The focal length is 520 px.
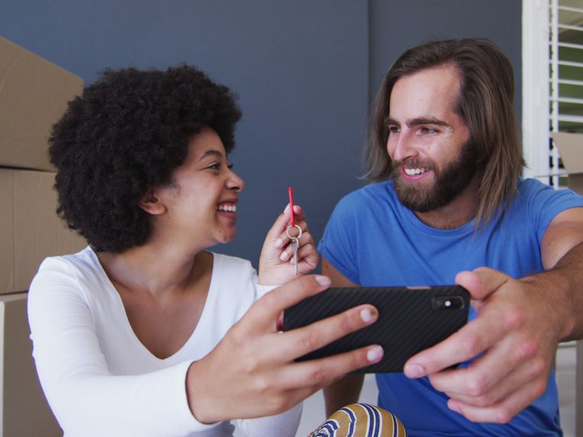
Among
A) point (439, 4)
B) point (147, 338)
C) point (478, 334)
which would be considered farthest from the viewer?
point (439, 4)

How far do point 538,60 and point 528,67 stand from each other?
69 mm

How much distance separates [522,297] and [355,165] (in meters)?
1.82

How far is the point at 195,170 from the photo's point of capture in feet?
3.31

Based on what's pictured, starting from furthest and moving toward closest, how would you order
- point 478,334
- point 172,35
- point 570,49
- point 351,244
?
point 570,49
point 172,35
point 351,244
point 478,334

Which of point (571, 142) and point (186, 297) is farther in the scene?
point (571, 142)

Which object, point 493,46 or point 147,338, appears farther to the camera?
point 493,46

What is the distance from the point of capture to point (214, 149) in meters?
1.05

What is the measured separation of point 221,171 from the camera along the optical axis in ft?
3.41

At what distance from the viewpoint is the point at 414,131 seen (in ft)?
4.01

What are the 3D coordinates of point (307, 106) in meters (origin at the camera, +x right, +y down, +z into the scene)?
(0.07, -0.49, 2.29)

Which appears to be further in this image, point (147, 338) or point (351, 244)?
point (351, 244)

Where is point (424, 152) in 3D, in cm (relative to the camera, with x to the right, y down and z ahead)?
(31, -15, 121)

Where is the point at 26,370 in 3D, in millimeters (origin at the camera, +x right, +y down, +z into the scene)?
(-712, 409, 1370)

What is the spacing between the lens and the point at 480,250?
113 centimetres

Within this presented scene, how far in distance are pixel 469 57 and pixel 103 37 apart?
143 cm

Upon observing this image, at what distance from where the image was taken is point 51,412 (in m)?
1.48

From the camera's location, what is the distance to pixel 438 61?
4.17 feet

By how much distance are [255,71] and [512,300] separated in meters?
1.86

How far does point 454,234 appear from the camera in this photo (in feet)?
3.80

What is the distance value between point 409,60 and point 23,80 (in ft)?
3.49

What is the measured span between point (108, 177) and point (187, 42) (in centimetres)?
133

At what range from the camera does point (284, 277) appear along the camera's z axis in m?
0.99
